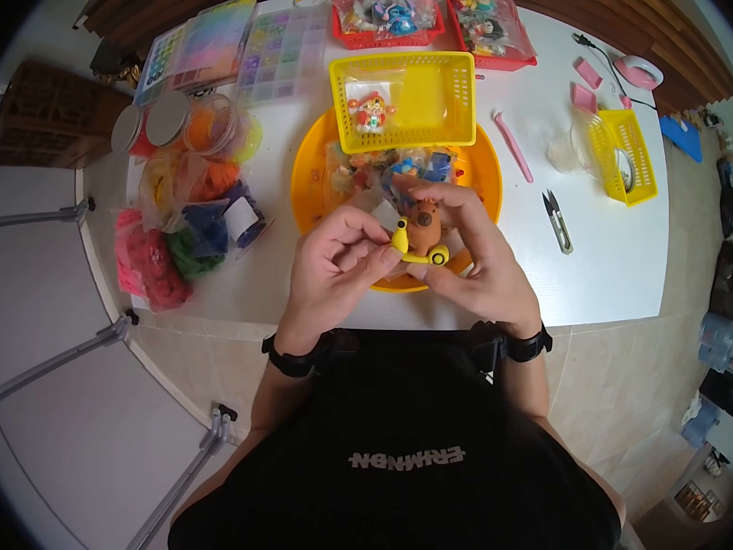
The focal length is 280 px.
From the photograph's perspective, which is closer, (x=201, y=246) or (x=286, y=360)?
(x=286, y=360)

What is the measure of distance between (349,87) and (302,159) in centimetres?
10.8

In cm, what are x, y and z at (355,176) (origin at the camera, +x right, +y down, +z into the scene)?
(-1.3, -11.6, 32.0)

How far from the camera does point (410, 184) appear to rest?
8.87 inches

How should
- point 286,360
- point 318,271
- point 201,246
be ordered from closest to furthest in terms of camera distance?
1. point 318,271
2. point 286,360
3. point 201,246

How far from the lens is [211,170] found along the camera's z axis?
1.045 ft

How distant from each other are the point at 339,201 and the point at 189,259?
0.240 m

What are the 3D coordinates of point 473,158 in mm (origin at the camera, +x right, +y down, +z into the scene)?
(146, -160, 344)

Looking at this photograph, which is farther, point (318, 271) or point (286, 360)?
point (286, 360)

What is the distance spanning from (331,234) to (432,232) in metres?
0.082

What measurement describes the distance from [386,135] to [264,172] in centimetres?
18.1

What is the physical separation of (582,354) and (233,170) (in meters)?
1.562

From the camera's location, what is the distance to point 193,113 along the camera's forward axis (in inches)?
11.00

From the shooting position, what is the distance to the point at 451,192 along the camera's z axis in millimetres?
206

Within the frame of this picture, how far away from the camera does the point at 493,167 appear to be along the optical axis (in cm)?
30.8

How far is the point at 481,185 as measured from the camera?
34.9 cm

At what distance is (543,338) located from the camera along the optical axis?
254 mm

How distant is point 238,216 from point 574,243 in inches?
19.51

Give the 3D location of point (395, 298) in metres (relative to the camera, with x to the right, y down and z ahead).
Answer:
(0.041, 0.033, 0.392)

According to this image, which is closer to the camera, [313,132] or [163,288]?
[313,132]

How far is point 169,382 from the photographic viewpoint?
3.775 feet

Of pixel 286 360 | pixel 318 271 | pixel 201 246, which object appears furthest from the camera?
pixel 201 246

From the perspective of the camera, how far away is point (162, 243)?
13.53 inches
